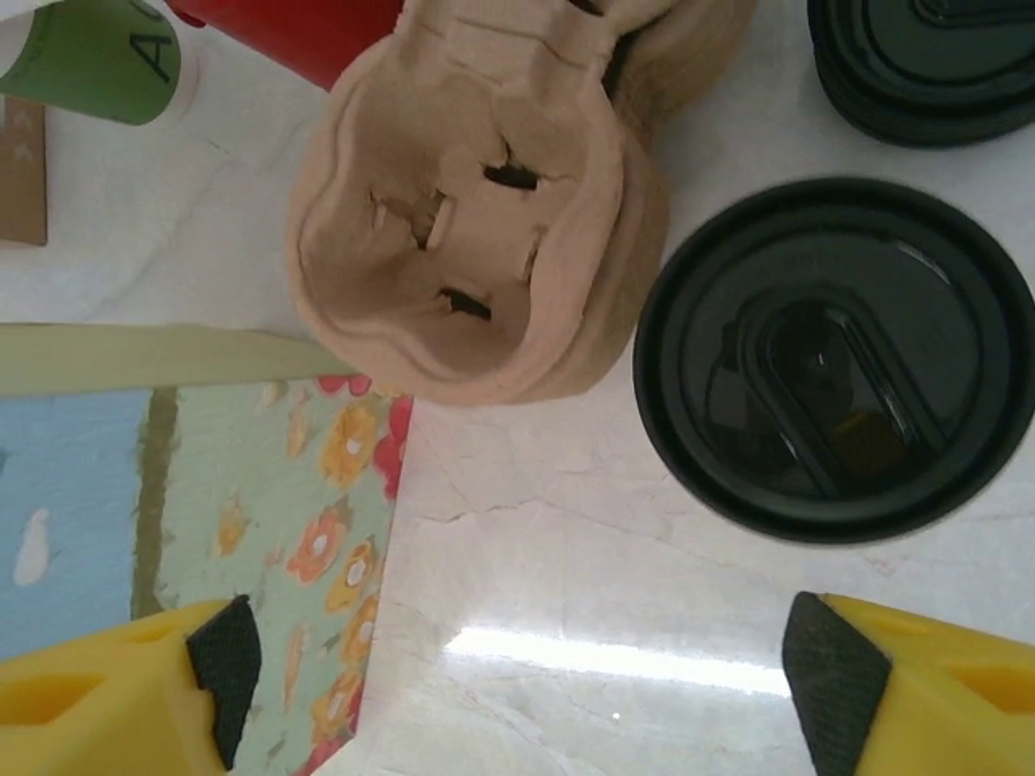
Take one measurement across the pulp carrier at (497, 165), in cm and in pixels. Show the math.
Real span ≈ 11.7 cm
Edge pixels: (330, 104), (666, 228)
Span in pixels = sqrt((666 - 330)^2 + (228 - 104)^2) = 358 px
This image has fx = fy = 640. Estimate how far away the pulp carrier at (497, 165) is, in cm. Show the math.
Depth = focal length * real span / span in pixels = 640 * 11.7 / 358 = 20.9 cm
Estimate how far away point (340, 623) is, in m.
0.313
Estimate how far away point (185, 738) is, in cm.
7.5
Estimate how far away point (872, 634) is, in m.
0.074
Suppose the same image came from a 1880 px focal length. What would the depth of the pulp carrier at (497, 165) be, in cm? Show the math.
Depth = focal length * real span / span in pixels = 1880 * 11.7 / 358 = 61.4 cm
